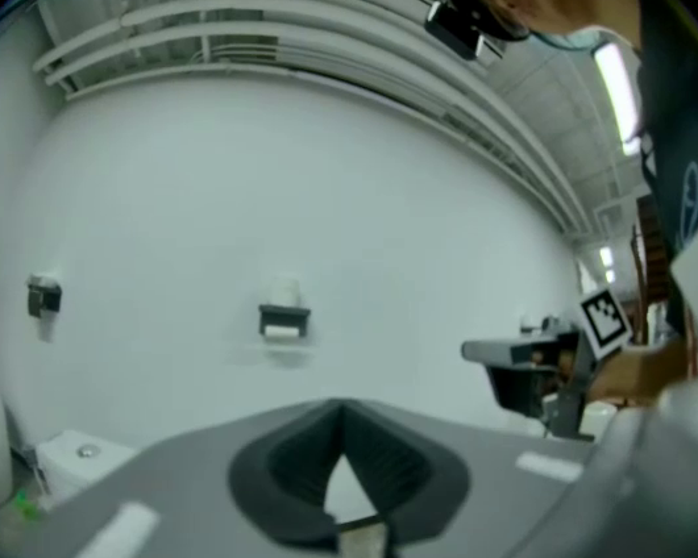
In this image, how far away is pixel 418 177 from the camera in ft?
3.69

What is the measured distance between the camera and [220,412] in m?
0.53

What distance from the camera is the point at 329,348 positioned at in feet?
2.36

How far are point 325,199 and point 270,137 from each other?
1.476 ft

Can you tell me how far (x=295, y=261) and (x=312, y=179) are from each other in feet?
1.33

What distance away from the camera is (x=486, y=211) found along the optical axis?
1.33 m

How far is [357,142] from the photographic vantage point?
1.02 m

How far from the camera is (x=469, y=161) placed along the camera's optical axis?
1443mm

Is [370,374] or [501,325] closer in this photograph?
[370,374]

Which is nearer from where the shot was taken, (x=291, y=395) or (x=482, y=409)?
(x=291, y=395)

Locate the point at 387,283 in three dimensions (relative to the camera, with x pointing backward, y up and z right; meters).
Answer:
(-0.873, -0.019, 0.172)

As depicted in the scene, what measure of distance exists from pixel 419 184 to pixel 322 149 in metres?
0.58

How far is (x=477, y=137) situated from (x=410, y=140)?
0.79 meters

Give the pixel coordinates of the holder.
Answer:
(285, 317)

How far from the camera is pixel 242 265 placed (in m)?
0.68

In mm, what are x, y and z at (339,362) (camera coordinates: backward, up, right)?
(-718, -321, -37)

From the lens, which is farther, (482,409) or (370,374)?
(482,409)

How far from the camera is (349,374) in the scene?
2.365ft
